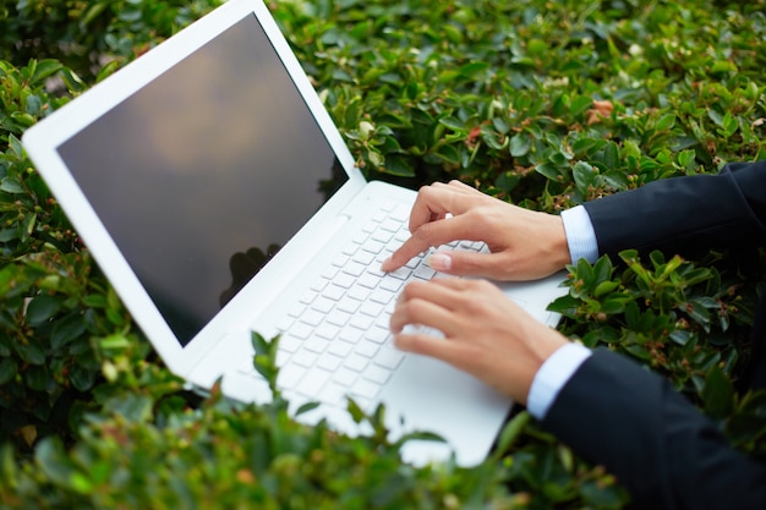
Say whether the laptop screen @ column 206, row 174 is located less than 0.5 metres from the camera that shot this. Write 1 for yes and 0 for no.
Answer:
0
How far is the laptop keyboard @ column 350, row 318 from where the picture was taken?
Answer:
Looks like 1.071 metres.
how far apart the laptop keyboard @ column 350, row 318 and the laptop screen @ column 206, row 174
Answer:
approx 0.212 metres
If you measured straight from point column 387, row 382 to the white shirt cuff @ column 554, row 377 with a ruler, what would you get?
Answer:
Close to 0.164 metres.
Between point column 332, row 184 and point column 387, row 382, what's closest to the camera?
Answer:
Point column 387, row 382 is closer to the camera.
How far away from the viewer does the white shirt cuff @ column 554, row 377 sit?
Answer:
I'd say 0.936 metres.
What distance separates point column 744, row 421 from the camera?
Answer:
0.933 metres, roughly.
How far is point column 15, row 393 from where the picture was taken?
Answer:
1.050 metres or so.
